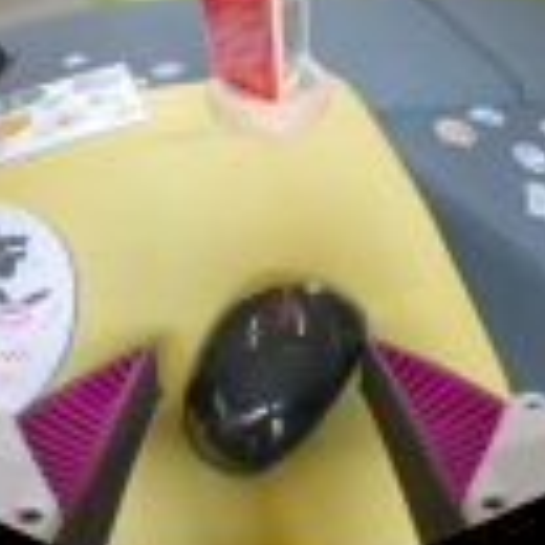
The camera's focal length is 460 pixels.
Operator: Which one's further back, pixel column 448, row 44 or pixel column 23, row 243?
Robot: pixel column 448, row 44
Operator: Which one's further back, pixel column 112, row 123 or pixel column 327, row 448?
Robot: pixel column 112, row 123
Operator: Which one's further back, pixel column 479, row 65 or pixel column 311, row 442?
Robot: pixel column 479, row 65
